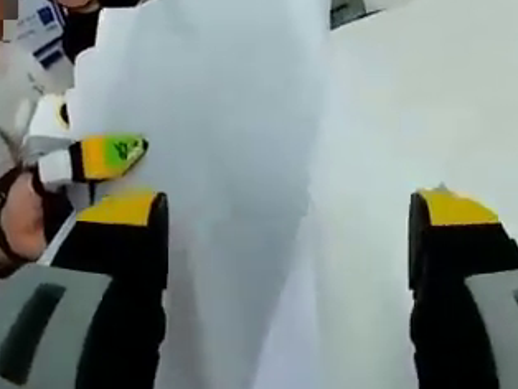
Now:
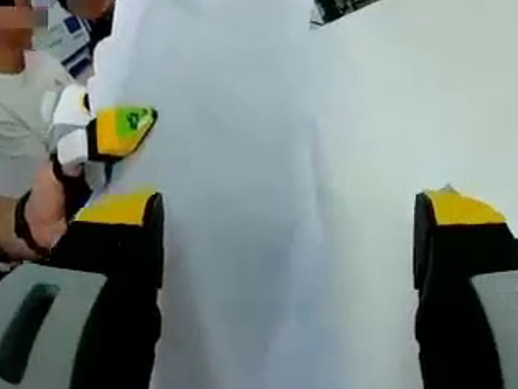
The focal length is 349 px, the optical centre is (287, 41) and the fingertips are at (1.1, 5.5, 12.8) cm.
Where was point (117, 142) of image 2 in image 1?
[105, 169]
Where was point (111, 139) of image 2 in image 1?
[98, 165]
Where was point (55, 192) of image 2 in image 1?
[33, 204]
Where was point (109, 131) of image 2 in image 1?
[96, 157]
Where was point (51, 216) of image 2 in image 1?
[29, 227]
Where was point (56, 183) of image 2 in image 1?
[35, 196]
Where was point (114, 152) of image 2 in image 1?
[102, 177]
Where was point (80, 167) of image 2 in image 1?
[62, 186]
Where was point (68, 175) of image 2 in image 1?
[49, 191]
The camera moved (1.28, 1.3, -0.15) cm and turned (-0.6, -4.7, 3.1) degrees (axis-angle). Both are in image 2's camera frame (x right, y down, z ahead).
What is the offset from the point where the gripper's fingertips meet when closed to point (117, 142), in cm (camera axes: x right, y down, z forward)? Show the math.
In image 1: (105, 169)
Lens distortion: too large to triangulate
Depth ≈ 18.5 cm
Right of the camera ≈ -10.2 cm
Down from the camera ≈ 6.0 cm
Offset = (right, down, depth) − fingertips = (-10.2, 6.0, 18.5) − (1.1, 5.5, 12.8) = (-11.3, 0.5, 5.7) cm
Between the fingers? no
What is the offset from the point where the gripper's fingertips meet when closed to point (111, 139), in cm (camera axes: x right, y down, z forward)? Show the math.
In image 1: (98, 165)
Lens distortion: too large to triangulate
Depth ≈ 18.5 cm
Right of the camera ≈ -10.6 cm
Down from the camera ≈ 5.9 cm
Offset = (right, down, depth) − fingertips = (-10.6, 5.9, 18.5) − (1.1, 5.5, 12.8) = (-11.7, 0.4, 5.7) cm
Between the fingers? no
